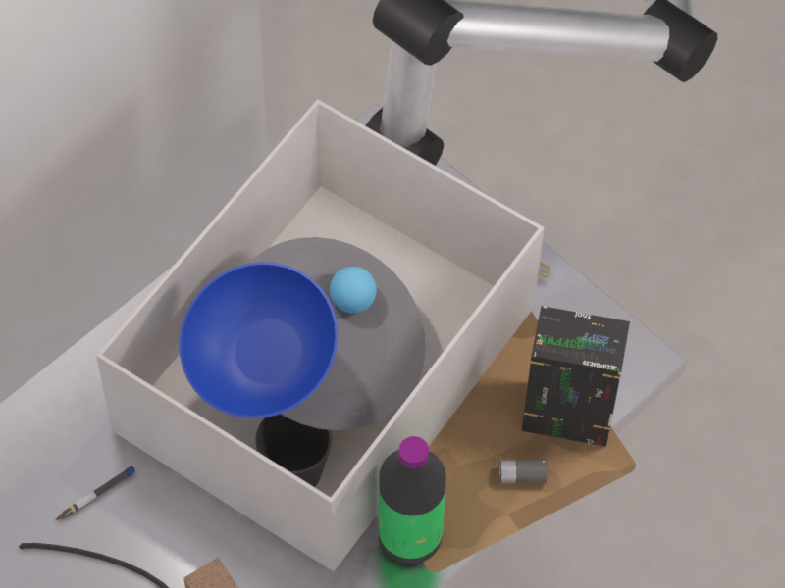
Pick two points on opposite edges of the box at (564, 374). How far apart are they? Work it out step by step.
Actual size ~ 9.5 cm
Endpoints: (530, 368), (619, 384)
Apparent size = sqrt((619 - 530)**2 + (384 - 368)**2) = 90 px
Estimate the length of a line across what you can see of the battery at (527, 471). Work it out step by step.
Actual size ~ 5.1 cm
Endpoints: (499, 471), (547, 471)
Apparent size = 547 - 499 = 48 px
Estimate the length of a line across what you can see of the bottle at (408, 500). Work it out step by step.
Actual size ~ 6.7 cm
Endpoints: (379, 500), (444, 500)
Apparent size = 444 - 379 = 65 px
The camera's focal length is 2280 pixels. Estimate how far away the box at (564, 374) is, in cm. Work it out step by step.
Distance = focal length * actual size / apparent size = 2280 * 9.5 / 90 = 240.7 cm
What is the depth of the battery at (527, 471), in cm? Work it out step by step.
Distance = focal length * actual size / apparent size = 2280 * 5.1 / 48 = 242.2 cm
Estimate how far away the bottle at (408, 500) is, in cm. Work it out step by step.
Distance = focal length * actual size / apparent size = 2280 * 6.7 / 65 = 235.0 cm
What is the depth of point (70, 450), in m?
2.511
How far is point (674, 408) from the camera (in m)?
3.424
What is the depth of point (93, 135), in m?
2.766
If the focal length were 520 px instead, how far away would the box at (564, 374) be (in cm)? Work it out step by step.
Distance = focal length * actual size / apparent size = 520 * 9.5 / 90 = 54.9 cm
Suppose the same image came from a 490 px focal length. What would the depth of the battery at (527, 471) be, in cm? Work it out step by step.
Distance = focal length * actual size / apparent size = 490 * 5.1 / 48 = 52.1 cm
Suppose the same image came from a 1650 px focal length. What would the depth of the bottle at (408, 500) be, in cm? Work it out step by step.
Distance = focal length * actual size / apparent size = 1650 * 6.7 / 65 = 170.1 cm
